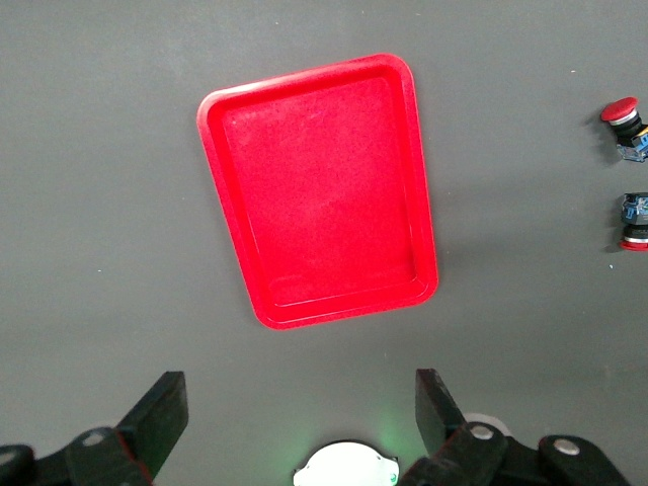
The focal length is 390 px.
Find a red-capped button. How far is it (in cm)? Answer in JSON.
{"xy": [620, 108], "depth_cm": 47.9}
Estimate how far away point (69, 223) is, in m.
0.54
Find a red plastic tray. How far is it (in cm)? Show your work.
Position in the image: (314, 151)
Edge pixels: (298, 72), (352, 315)
Span in the image = √((352 − 298)² + (315 − 72)²) = 249 px
True span ≈ 33.2 cm
Distance from the camera = focal length × true span / span in the image = 390 × 33.2 / 249 = 52.0 cm
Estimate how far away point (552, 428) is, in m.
0.68
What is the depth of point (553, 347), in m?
0.62
